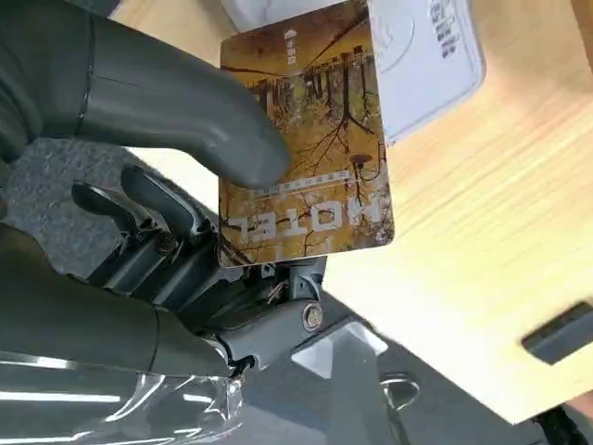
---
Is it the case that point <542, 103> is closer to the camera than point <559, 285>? Yes.
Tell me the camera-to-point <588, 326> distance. 14.3 inches.
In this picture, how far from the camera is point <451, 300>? 13.1 inches.
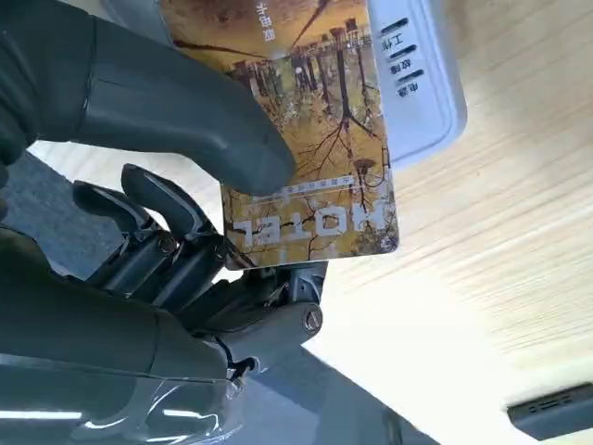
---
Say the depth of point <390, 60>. 4.0 inches.
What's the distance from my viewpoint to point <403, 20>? 3.8 inches.
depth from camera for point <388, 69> 4.1 inches.
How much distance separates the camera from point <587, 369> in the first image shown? 17.6 inches.
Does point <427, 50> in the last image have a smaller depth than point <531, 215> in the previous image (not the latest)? Yes.
